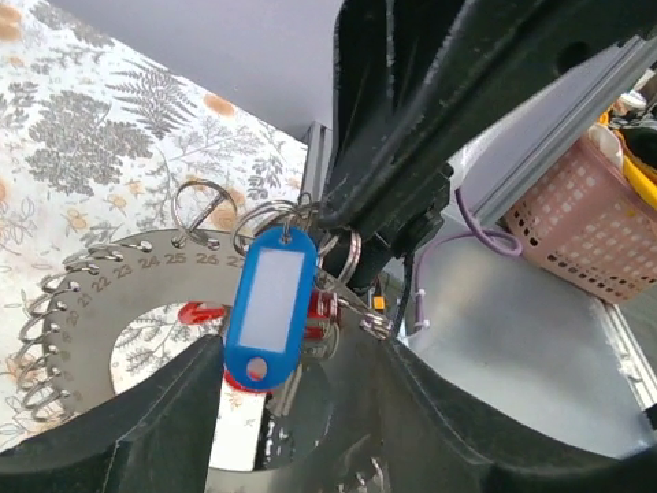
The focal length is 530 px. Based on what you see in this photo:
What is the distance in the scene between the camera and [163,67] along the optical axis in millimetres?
650

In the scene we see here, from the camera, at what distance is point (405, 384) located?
10.9 centimetres

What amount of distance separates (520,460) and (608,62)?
0.773 m

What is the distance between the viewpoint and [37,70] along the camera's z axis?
0.512 meters

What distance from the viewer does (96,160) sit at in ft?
1.525

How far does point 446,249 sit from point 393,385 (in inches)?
23.66

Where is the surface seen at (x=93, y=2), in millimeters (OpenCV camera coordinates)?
(-291, -303, 663)

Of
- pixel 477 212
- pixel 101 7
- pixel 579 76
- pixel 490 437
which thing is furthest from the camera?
pixel 477 212

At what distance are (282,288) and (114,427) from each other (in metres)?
0.076

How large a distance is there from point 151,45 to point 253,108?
154mm

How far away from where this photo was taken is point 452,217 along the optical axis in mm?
787

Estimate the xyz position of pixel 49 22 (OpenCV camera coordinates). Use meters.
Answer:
(-0.308, -0.247, 0.588)

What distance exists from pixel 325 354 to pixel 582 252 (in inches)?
28.85

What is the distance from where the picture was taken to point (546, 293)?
0.781 m

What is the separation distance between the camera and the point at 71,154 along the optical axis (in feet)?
1.487

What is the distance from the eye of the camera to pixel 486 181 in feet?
2.659

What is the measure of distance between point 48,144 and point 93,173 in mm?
45

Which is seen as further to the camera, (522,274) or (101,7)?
(522,274)

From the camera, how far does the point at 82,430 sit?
8.0 centimetres

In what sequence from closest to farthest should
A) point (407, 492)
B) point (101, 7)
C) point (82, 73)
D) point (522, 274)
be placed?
point (407, 492)
point (82, 73)
point (101, 7)
point (522, 274)

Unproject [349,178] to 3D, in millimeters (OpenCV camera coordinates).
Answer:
(6, -20, 157)

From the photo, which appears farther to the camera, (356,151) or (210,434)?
(356,151)

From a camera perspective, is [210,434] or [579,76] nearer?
[210,434]
